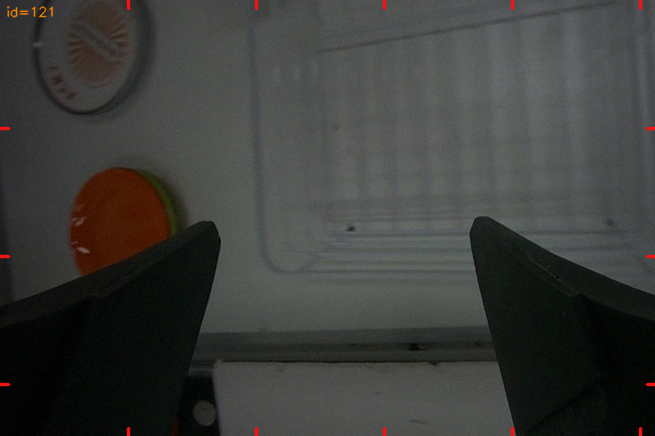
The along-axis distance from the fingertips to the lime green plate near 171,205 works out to 22 cm.
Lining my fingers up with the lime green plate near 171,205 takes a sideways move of 21 cm to the left.
